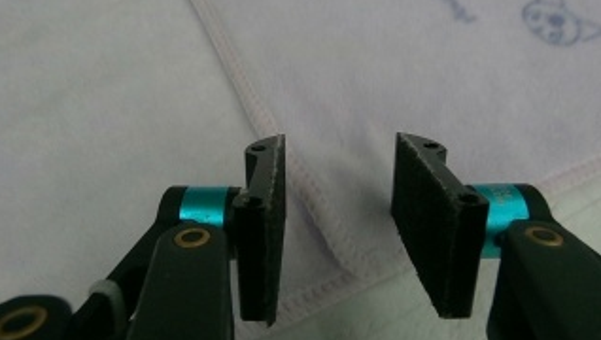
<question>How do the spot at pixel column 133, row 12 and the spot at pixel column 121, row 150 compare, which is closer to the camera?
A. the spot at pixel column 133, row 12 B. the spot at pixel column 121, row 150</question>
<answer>B. the spot at pixel column 121, row 150</answer>
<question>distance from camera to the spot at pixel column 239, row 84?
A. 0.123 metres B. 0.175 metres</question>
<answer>B. 0.175 metres</answer>
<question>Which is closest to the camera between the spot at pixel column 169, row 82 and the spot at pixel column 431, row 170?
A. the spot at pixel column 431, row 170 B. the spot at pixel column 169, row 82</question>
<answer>A. the spot at pixel column 431, row 170</answer>
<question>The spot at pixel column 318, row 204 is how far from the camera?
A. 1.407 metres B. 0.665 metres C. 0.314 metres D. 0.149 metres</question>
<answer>D. 0.149 metres</answer>
